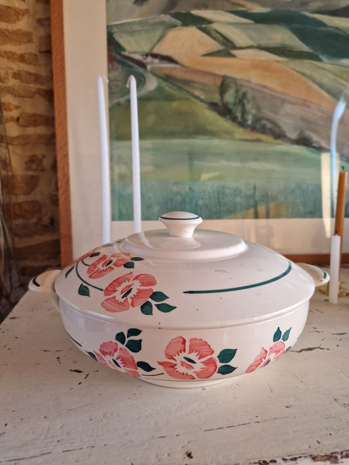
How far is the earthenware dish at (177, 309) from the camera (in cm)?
32.6
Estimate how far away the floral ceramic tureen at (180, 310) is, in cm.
32.6
